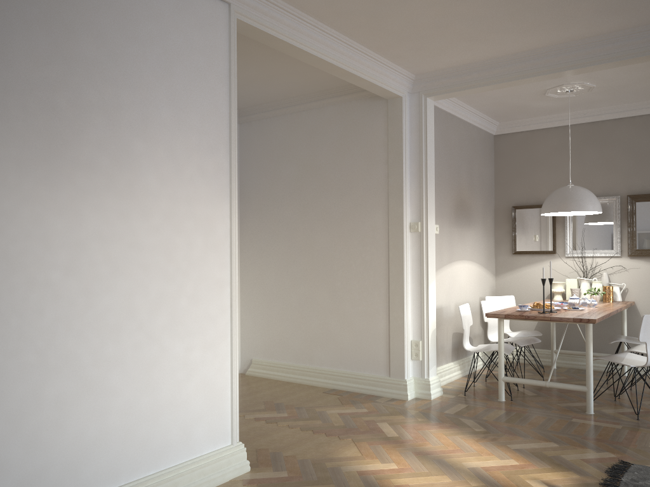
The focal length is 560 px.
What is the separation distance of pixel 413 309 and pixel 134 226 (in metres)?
2.90

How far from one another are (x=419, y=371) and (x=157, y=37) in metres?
3.41

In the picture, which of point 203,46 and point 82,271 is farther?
point 203,46

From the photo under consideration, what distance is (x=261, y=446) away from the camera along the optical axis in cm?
366

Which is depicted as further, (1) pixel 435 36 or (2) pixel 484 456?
(1) pixel 435 36

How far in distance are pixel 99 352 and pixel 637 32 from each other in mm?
3953

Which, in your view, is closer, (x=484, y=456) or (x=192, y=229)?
(x=192, y=229)

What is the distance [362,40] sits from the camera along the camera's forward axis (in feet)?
13.3

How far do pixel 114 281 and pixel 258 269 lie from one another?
3283mm

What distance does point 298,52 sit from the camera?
12.5 ft

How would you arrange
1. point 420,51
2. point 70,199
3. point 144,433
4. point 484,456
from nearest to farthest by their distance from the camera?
point 70,199 → point 144,433 → point 484,456 → point 420,51

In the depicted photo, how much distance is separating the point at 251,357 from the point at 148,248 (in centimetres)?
337

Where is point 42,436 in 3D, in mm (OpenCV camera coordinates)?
(-1162, 758, 2313)

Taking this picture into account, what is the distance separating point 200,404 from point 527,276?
460cm

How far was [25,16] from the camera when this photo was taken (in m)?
2.28

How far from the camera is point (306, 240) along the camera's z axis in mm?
5496

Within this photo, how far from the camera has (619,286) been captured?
5.81 m

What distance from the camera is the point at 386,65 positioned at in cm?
450

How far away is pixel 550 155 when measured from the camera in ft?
20.7

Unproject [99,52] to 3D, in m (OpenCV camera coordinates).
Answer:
(-1.02, -0.90, 2.54)

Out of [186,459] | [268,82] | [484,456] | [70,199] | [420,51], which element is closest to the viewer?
[70,199]

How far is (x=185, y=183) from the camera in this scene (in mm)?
2931

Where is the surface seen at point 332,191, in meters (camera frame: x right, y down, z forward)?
(0.07, -0.58, 5.31)
